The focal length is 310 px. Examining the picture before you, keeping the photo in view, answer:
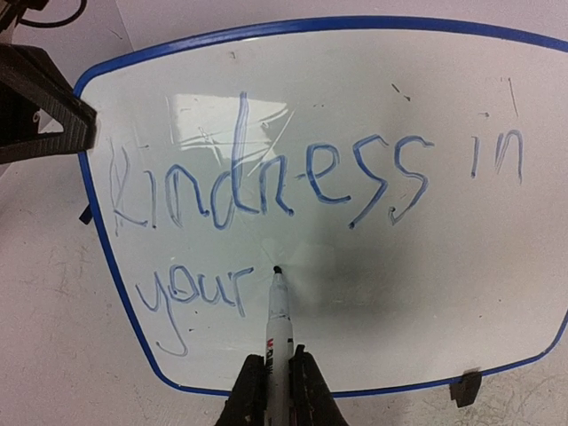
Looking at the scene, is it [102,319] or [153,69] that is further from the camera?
[102,319]

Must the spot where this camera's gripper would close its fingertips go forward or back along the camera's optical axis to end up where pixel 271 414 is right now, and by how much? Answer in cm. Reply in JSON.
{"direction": "back", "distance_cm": 2.3}

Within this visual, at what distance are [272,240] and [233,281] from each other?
31mm

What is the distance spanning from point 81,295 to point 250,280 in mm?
230

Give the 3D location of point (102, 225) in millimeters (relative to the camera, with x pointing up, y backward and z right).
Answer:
(-6, -145, -93)

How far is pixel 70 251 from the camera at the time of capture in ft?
0.989

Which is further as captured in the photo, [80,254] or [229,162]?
[80,254]

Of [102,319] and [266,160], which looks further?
[102,319]

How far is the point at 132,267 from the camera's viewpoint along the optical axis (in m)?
0.153

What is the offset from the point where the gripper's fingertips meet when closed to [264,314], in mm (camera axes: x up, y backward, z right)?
(-2, -61, -9)

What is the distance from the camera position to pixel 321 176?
12.7cm

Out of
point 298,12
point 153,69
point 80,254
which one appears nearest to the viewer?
point 153,69

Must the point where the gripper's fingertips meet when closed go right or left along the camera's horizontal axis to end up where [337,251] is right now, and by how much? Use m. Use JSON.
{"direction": "right", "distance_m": 0.026}

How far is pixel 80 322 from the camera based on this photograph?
0.813 ft

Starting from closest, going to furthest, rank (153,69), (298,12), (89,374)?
(153,69)
(89,374)
(298,12)

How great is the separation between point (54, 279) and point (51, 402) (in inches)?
5.51

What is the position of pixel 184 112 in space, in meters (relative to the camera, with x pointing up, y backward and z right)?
(0.043, -0.122, -0.040)

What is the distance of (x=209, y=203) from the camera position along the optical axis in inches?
5.36

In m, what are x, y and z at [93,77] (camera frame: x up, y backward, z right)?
(0.065, -0.118, -0.088)

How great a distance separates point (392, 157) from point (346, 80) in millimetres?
37

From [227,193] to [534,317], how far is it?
0.207 metres

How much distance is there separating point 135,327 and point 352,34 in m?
0.196

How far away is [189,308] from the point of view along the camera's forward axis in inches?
6.25

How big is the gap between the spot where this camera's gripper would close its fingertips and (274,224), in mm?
63

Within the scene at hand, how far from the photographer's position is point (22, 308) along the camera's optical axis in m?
0.261

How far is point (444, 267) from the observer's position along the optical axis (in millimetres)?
137

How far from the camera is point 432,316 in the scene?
0.148m
